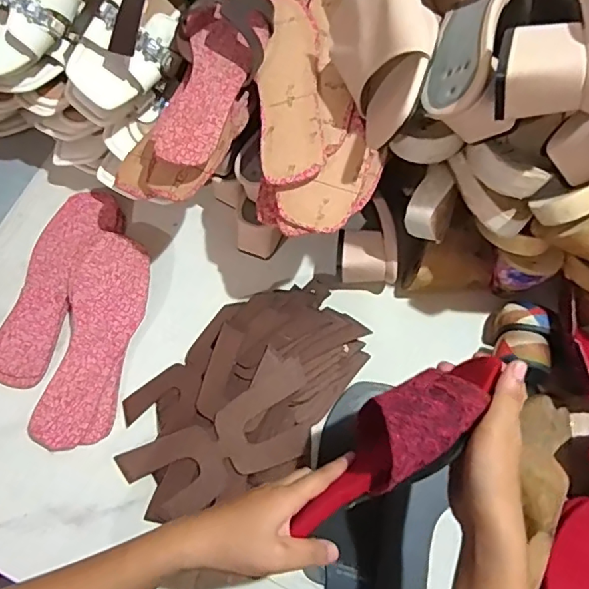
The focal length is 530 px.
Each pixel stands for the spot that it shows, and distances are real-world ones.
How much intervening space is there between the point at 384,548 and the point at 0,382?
1.426 feet

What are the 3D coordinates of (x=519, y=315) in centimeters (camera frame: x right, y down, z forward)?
(22.9, 2.3, 57.0)

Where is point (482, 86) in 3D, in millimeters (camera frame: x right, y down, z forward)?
(135, -151, 404)

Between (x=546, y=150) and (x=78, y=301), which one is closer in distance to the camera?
(x=546, y=150)

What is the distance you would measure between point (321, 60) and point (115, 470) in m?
0.458

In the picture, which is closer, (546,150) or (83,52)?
(546,150)

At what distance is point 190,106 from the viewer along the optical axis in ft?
1.647

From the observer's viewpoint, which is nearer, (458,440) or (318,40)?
(458,440)

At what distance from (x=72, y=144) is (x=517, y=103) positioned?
0.482m

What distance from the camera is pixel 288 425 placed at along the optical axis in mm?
520

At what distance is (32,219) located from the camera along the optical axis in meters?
0.635

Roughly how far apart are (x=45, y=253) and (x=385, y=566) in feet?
1.650

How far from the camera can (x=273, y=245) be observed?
647mm

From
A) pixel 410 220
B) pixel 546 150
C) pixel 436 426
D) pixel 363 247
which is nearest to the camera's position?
pixel 436 426

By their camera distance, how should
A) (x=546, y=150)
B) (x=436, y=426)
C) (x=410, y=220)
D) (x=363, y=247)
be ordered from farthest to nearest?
(x=363, y=247) > (x=410, y=220) > (x=546, y=150) > (x=436, y=426)

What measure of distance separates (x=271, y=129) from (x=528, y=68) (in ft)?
0.729

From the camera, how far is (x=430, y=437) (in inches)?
14.74

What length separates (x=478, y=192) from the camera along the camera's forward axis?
19.41 inches

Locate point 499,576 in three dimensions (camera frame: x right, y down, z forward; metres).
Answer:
(0.129, 0.180, 0.347)

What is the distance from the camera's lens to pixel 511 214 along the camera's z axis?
0.487 m

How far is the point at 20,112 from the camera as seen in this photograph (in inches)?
27.47

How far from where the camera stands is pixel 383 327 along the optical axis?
60.6 centimetres

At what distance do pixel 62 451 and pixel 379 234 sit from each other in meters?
0.410
